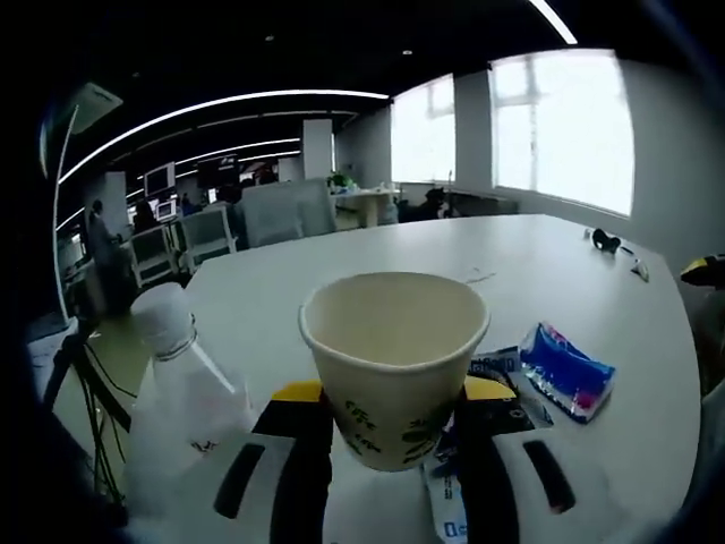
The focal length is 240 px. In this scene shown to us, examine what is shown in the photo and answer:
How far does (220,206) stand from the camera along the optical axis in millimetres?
1602

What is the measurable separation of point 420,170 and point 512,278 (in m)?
3.61

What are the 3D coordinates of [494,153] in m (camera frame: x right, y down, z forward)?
(1.298, -1.495, 2.371)

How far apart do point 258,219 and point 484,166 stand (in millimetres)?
2639

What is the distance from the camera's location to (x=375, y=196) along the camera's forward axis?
369.0cm

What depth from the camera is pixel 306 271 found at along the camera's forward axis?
561 mm

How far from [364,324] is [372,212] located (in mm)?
3934

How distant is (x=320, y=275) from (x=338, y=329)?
1.475 ft

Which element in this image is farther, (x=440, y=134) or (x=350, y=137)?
(x=350, y=137)

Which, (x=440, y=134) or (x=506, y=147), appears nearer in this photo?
(x=506, y=147)

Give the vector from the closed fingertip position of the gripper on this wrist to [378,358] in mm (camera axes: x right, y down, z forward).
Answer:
(-1, -7, 1)

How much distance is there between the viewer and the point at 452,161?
9.937 feet

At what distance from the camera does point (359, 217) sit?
176.32 inches

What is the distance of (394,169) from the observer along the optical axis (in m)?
4.19

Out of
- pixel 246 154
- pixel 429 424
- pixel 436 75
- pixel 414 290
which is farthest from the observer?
pixel 246 154

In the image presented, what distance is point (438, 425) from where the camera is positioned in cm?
8.6

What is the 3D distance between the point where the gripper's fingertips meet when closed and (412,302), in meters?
0.04

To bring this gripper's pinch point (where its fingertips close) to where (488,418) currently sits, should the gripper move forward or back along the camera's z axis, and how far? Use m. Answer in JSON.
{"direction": "back", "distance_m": 0.056}

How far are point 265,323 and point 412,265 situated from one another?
35.8 centimetres

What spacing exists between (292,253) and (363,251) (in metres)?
0.22

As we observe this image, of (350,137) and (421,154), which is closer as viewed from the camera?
(421,154)

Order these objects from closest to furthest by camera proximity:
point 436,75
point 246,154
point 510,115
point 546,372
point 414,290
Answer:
point 414,290
point 546,372
point 510,115
point 436,75
point 246,154

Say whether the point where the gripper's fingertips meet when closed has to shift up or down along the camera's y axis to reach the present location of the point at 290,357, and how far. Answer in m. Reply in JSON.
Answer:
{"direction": "down", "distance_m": 0.053}

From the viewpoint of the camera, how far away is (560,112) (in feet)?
4.92

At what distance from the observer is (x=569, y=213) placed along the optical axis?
180.1 centimetres

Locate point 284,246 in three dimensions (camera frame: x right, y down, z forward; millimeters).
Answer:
(-354, -114, 788)

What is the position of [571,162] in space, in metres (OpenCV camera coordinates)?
(1.843, -1.153, 1.632)
